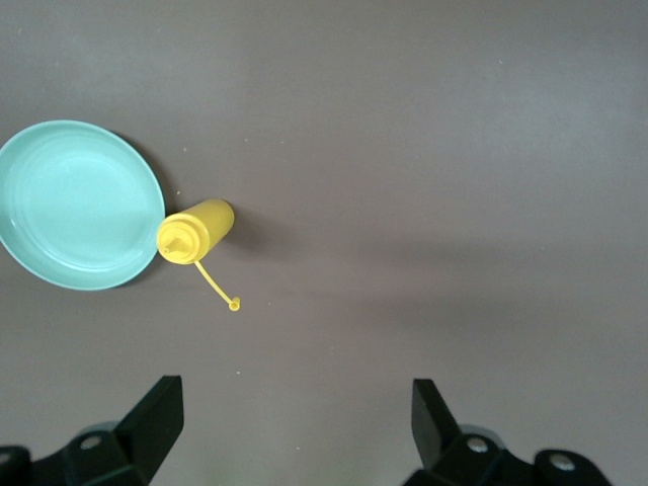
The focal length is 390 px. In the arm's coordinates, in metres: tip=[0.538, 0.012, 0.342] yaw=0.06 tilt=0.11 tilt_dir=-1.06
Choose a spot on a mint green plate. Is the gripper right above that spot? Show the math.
Mint green plate: pixel (76, 205)
Going straight down, the gripper lands at: (301, 234)
Gap right in the image: about -0.270 m
Gap up in the image: about 0.042 m
Image right, in the arm's axes = (cos(yaw), sin(yaw)) = (cos(0.06), sin(0.06)) = (0.998, 0.060)
Image up, in the arm's axes = (-sin(yaw), cos(yaw)) = (-0.060, 0.998)
Move = gap right * image right + gap up * image up = -0.270 * (0.998, 0.060) + 0.042 * (-0.060, 0.998) = (-0.272, 0.026) m
New position = tip + move = (0.538, 0.012) + (-0.272, 0.026) = (0.266, 0.038) m
Distance to move = sqrt((-0.272)^2 + 0.026^2) = 0.273 m
Lined up (within 0.02 m)? 0.273 >= 0.02, so no
